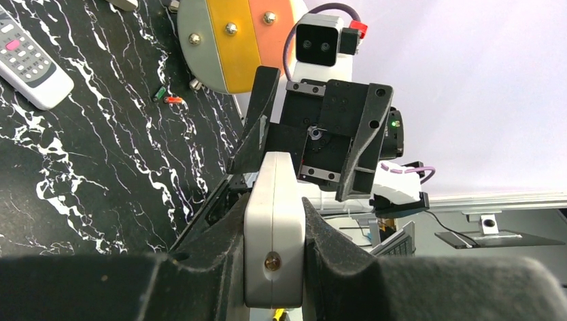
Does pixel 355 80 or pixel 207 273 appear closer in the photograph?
pixel 207 273

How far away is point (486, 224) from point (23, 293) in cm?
105.4

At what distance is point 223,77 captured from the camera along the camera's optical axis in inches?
22.40

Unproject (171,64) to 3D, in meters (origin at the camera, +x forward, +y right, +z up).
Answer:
(0.573, -0.220, 0.187)

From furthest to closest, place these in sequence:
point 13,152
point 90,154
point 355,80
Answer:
point 355,80, point 90,154, point 13,152

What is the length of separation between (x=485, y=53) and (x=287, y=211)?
30.80 inches

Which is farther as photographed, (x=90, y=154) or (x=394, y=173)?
(x=394, y=173)

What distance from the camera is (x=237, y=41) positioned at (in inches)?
21.30

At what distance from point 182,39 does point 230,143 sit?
0.919 ft

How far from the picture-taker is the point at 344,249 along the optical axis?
83mm

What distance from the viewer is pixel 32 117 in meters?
0.33

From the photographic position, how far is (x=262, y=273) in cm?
8.9

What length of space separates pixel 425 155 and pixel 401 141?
579mm

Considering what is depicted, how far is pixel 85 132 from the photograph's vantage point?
386 mm

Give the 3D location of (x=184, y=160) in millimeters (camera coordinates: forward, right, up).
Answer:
(576, -195, 1)

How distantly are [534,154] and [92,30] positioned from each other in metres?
1.02

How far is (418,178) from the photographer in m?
0.54

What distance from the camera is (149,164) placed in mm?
488

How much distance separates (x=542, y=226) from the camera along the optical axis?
2997mm

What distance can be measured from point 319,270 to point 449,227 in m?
1.00

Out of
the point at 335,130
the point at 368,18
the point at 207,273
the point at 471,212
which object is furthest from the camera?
the point at 471,212

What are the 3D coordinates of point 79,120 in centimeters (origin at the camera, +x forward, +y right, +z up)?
(37.9, -26.8, 5.2)

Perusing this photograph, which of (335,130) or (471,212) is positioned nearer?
(335,130)
